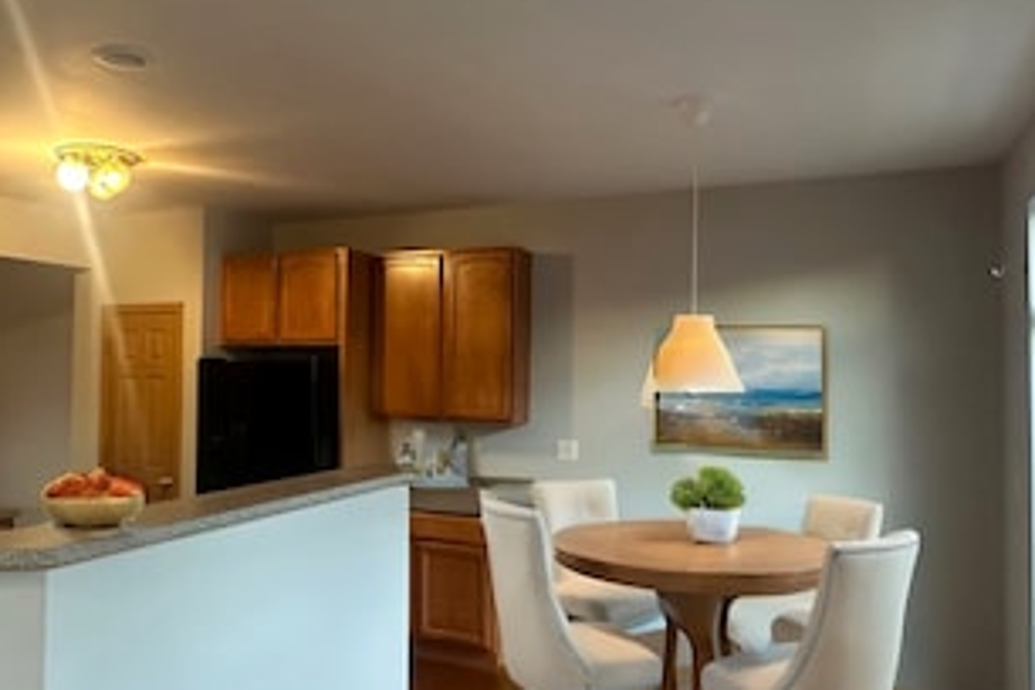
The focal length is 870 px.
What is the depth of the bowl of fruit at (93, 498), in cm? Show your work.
Edges: (41, 498), (144, 498)
Physical size ≈ 27.0 cm
Apparent size = 144 − 41 = 103 px
Distance = focal length × physical size / apparent size = 870 × 27.0 / 103 = 228.1 cm
